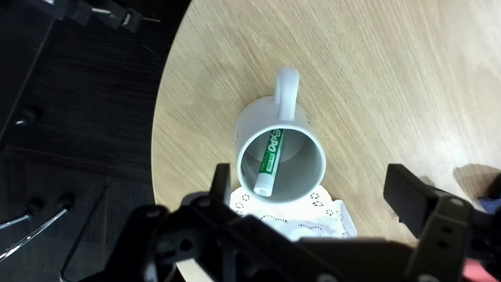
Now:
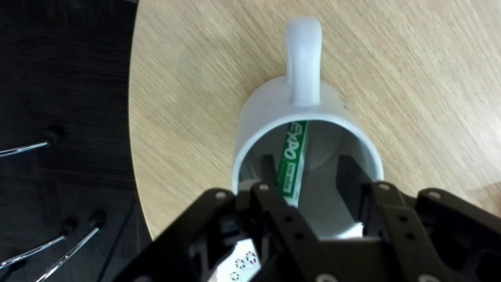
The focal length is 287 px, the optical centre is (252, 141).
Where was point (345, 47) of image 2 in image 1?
[312, 81]
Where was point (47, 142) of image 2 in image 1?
[24, 121]
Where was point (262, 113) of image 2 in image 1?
[258, 121]
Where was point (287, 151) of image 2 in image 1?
[270, 146]
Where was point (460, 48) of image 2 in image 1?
[383, 91]
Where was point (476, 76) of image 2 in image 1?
[392, 110]
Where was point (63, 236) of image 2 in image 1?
[28, 216]
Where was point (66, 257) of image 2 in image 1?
[29, 237]
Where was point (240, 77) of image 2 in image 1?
[240, 93]
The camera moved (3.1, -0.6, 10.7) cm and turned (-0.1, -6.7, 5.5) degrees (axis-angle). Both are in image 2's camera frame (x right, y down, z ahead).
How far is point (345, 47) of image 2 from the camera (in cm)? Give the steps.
Same point in image 1: (312, 81)
Lens distortion: small
Corrected for the turn = (312, 81) rotated by (0.1, 6.7, -5.5) degrees = (342, 71)
Disparity in y = 71 - 47 = 24 px
Pixels from centre = 71 - 141 = -70 px
Depth = (focal length * move down - pixels from centre * move ahead) / disparity = (287 * (-0.6) - (-70) * 10.7) / 24 = (-172.2 - (-749)) / 24 = 576.8 / 24 = 24.0 cm
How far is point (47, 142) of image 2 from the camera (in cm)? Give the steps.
Same point in image 1: (24, 121)
Lens distortion: small
Corrected for the turn = (24, 121) rotated by (0.1, 6.7, -5.5) degrees = (73, 141)
Disparity in x = 73 - 47 = 26 px
Pixels from centre = 73 - 252 = -179 px
Depth = (focal length * move right - pixels from centre * move ahead) / disparity = (287 * 3.1 - (-179) * 10.7) / 26 = (889.7 - (-1915.3)) / 26 = 2805 / 26 = 107.9 cm
